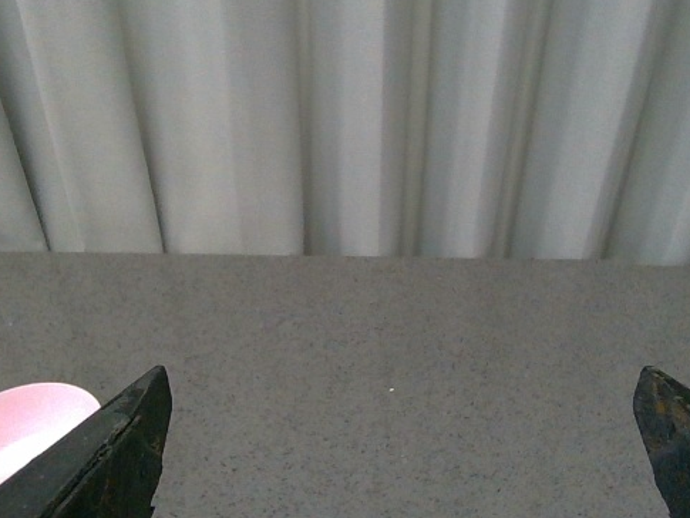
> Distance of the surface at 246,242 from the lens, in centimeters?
70.4
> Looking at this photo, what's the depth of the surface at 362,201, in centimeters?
67.5
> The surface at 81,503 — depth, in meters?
0.072
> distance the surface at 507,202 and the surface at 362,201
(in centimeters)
18.5
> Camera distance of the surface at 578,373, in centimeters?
52.1
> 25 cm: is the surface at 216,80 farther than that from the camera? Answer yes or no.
yes
